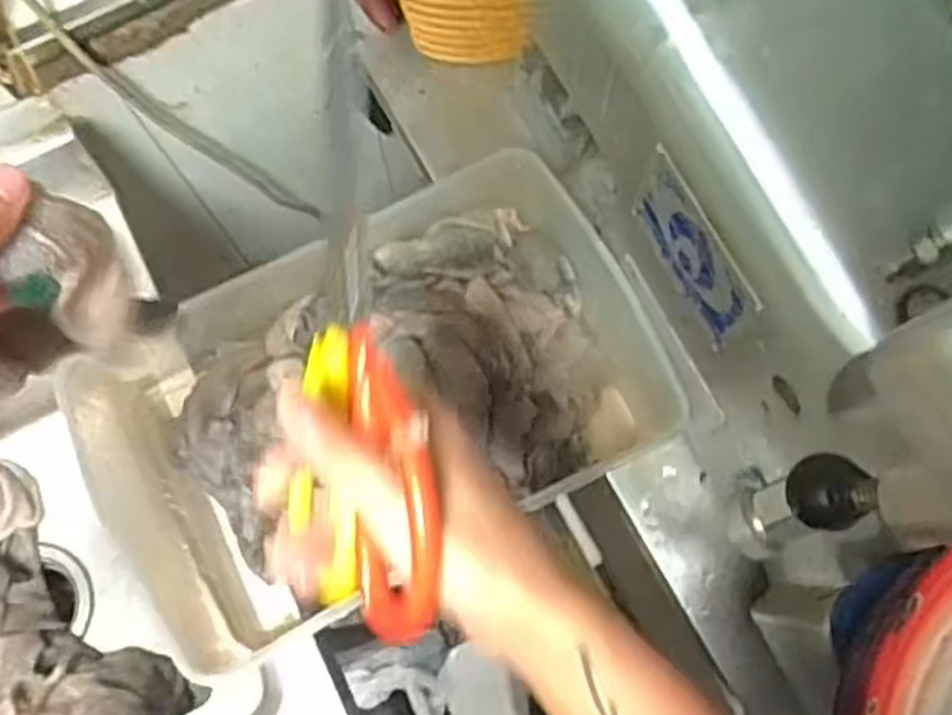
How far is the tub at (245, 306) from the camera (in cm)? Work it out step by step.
Opposite edges: (111, 538), (622, 273)
Actual span ≈ 40.4 cm
Span in pixels = √((622 − 111)² + (538 − 273)²) = 576 px
Focal length ≈ 890 px
Distance = focal length × actual span / span in pixels = 890 × 40.4 / 576 = 62.4 cm
